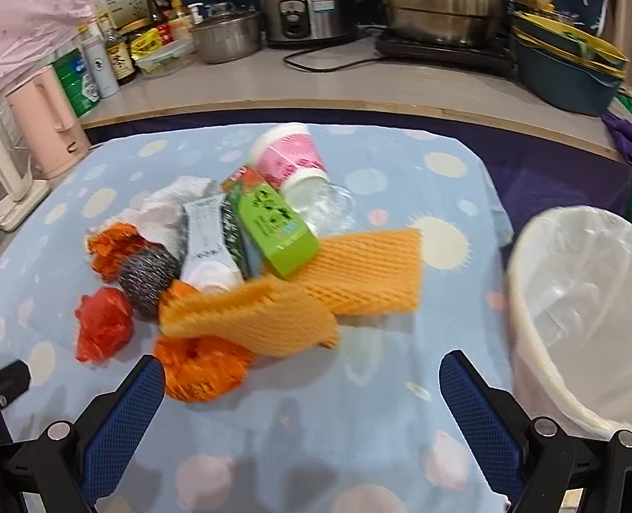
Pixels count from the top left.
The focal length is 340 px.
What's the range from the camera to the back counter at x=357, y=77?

0.529 m

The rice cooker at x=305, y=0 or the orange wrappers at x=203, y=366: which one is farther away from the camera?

the rice cooker

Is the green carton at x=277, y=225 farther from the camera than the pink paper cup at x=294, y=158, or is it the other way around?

the pink paper cup

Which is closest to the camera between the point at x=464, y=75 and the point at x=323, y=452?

the point at x=323, y=452

